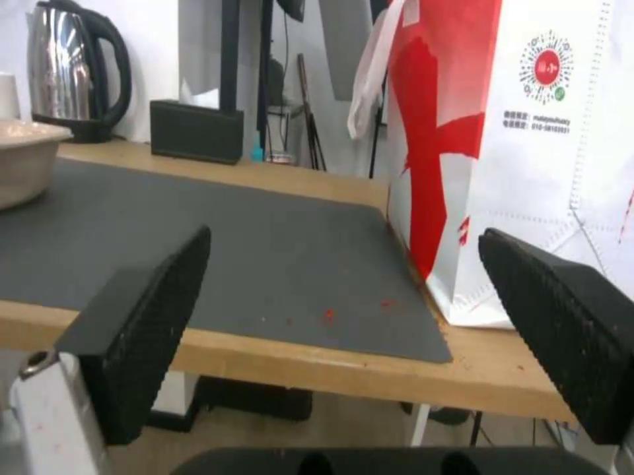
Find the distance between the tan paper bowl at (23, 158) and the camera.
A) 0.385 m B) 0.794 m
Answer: A)
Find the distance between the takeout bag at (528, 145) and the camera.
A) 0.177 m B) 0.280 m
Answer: B)
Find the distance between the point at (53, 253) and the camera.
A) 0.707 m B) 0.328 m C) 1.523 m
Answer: B)
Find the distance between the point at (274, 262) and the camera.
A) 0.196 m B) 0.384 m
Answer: B)
